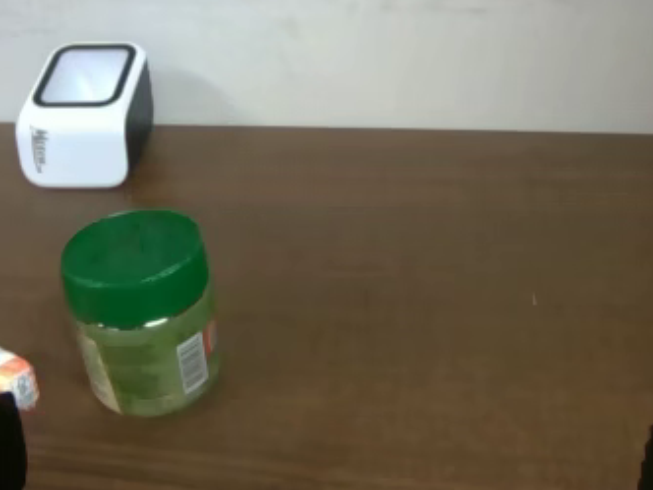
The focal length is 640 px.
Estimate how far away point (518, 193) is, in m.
0.51
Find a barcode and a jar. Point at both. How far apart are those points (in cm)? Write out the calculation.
Barcode: at (191, 351), depth ≈ 30.4 cm
Jar: at (134, 258), depth ≈ 28.9 cm
Offset across the image ≈ 5.1 cm
Depth offset = 30.4 − 28.9 = 1.5 cm
Total distance = √(offset across the image² + depth offset²) = √(5.1² + 1.5²) = 5.3 cm
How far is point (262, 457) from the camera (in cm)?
29.5
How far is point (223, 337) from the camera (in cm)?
36.7
